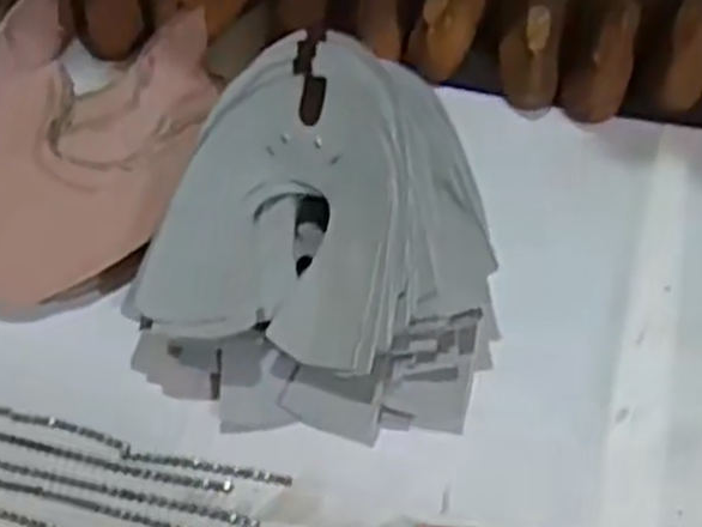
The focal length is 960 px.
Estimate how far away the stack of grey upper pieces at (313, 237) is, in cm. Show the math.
Edge pixels: (341, 32), (343, 437)
Real size ≈ 22.8 cm
Size in the image = √((343 − 341)² + (437 − 32)²) = 405 px
Distance = focal length × real size / size in the image = 960 × 22.8 / 405 = 54.0 cm
